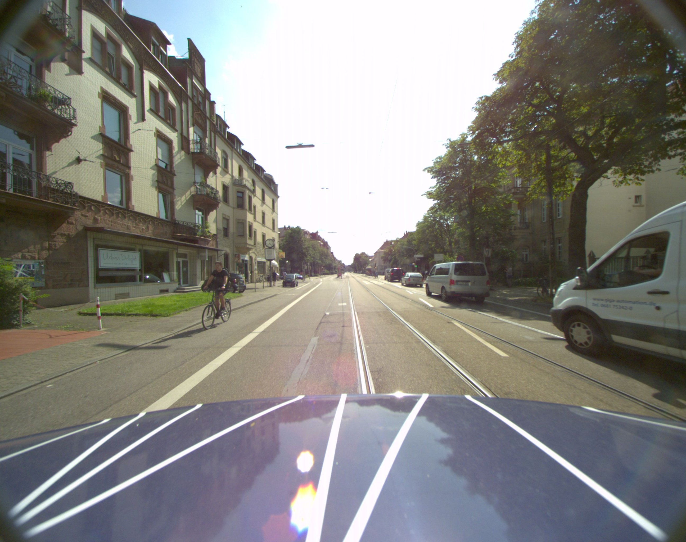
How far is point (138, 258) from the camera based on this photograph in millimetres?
14169

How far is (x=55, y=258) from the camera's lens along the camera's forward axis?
33.5 feet

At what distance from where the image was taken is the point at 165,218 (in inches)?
676

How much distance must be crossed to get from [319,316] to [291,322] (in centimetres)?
129

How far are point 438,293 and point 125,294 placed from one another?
17.1 m

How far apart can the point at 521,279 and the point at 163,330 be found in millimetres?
28246

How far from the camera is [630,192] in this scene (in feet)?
67.8

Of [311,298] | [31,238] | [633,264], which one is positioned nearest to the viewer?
[633,264]

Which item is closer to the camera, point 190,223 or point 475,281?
point 475,281

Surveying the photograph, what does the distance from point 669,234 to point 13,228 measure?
17.5 metres

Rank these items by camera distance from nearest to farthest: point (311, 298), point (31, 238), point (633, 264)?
1. point (633, 264)
2. point (31, 238)
3. point (311, 298)

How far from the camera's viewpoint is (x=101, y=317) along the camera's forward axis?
27.8 feet

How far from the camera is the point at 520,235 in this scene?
83.0ft

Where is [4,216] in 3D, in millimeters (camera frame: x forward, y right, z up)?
(8739, -12348, 2088)

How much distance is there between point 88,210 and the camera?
11541 mm

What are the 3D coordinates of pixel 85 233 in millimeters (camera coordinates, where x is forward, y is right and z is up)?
(11302, -12131, 1904)

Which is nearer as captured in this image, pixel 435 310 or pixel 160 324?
pixel 160 324

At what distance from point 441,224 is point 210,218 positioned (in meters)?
38.4

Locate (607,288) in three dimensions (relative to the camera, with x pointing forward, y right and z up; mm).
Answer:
(3795, 4143, -240)

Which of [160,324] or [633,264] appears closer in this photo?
[633,264]

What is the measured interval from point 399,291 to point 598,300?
582 inches

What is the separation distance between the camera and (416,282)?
23.3 m

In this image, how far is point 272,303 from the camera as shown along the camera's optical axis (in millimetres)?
13668
